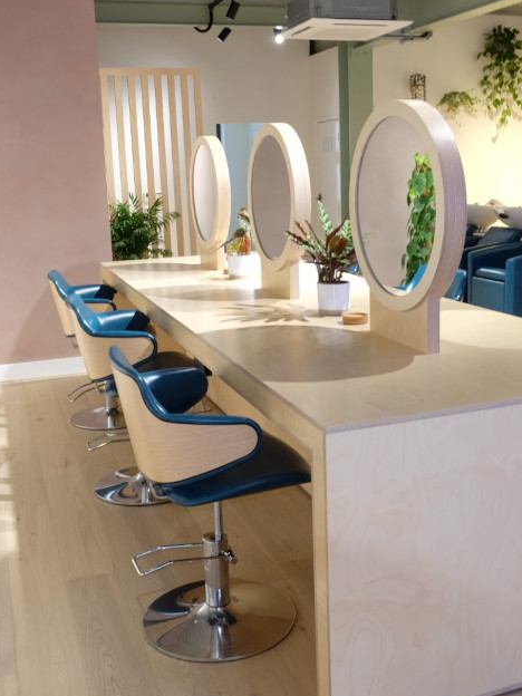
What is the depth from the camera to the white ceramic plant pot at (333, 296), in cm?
323.8
